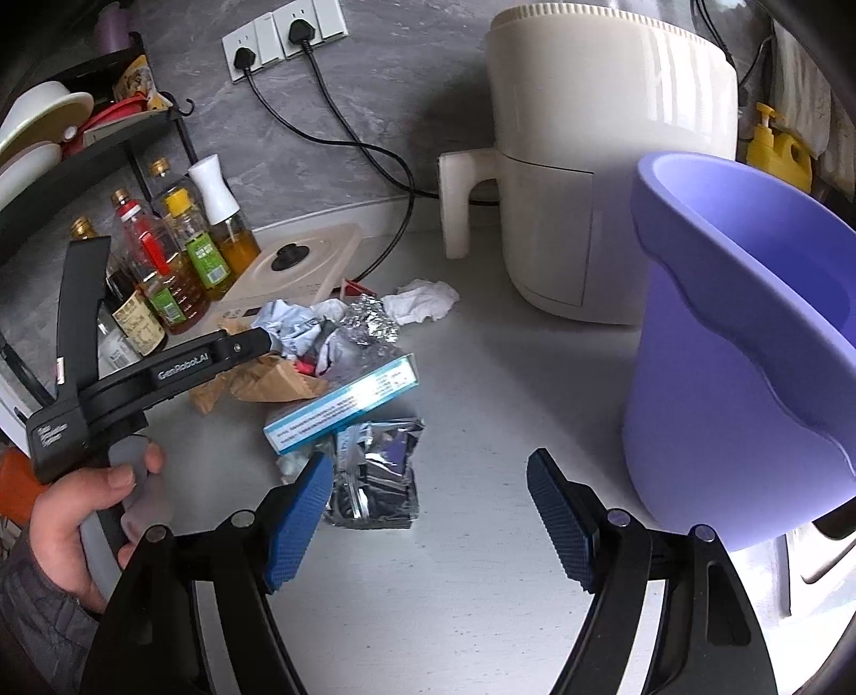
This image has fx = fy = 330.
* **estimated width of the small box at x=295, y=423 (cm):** 2.3
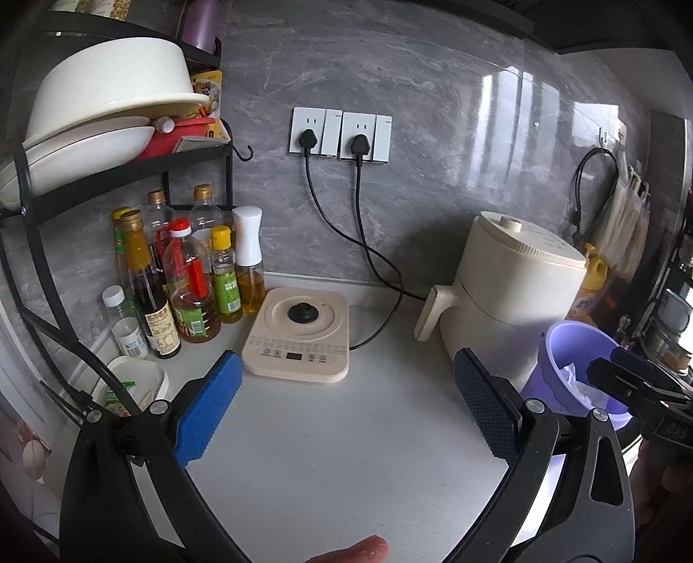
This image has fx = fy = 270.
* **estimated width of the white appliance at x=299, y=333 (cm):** 16.9
